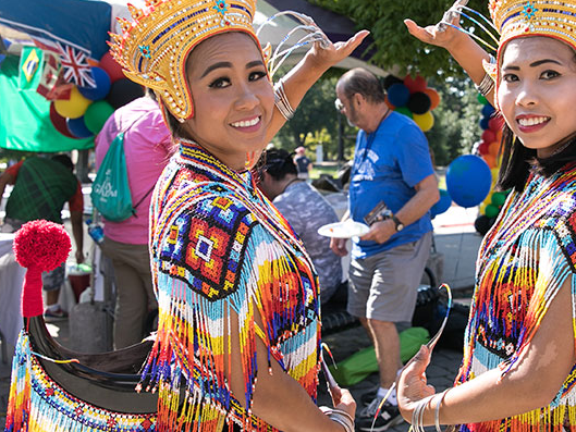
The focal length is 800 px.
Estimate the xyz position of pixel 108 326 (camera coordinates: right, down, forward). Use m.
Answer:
(-1.20, 0.75, 5.68)

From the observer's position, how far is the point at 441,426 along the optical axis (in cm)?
166

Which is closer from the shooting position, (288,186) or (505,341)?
(505,341)

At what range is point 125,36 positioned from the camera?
187 cm

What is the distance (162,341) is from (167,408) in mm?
165

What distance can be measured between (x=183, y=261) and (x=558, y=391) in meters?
0.79

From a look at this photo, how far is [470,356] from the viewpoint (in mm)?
1831

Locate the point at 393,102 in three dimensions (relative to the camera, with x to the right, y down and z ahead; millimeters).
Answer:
(1160, -1241, 8708)

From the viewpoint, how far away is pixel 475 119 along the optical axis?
3230 centimetres

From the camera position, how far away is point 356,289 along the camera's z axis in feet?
15.0

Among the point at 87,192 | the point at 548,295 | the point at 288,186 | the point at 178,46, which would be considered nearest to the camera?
the point at 548,295

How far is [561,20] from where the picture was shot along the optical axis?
168 centimetres

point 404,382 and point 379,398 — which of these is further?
point 379,398

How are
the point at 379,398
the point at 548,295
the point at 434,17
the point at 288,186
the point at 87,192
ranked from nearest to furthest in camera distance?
the point at 548,295
the point at 379,398
the point at 288,186
the point at 434,17
the point at 87,192

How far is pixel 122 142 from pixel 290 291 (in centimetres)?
315

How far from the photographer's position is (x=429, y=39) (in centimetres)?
227

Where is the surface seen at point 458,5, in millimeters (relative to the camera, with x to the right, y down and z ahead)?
(504, -621, 2317)

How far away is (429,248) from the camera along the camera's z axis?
4.52 metres

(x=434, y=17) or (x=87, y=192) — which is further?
(x=87, y=192)

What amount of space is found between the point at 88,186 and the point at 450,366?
7793 mm

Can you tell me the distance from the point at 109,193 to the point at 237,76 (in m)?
3.07

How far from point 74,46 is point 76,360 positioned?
4.42 m

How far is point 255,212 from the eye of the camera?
68.3 inches
